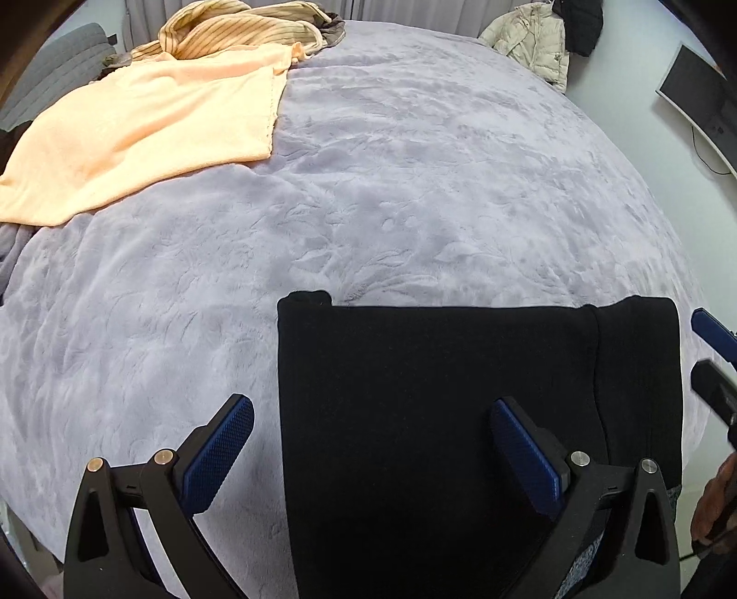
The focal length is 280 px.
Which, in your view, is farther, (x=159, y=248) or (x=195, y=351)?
(x=159, y=248)

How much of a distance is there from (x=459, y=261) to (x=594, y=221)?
0.787 feet

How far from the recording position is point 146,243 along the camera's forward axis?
203mm

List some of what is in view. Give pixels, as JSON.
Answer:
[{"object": "crumpled striped tan garment", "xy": [239, 32]}, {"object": "flat peach blanket", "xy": [138, 133]}, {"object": "folded black pants", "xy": [461, 414]}]

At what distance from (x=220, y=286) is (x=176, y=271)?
0.052 metres

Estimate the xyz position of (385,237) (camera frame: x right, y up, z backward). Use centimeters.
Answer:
(1.3, 6.1, -22.2)

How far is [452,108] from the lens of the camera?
338mm

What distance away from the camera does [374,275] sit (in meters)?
0.207

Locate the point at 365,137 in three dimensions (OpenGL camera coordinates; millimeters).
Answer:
(-5, 207, -286)

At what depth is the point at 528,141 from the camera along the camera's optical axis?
33.6 cm

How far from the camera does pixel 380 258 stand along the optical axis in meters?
0.214

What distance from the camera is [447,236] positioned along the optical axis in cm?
23.1

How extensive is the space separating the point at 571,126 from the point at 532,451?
74.5 cm

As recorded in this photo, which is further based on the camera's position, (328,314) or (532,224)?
(532,224)

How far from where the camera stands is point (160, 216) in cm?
21.6

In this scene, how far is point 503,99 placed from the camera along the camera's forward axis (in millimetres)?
397

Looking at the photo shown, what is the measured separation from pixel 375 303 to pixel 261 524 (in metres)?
0.164

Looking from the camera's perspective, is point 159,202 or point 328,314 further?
point 159,202
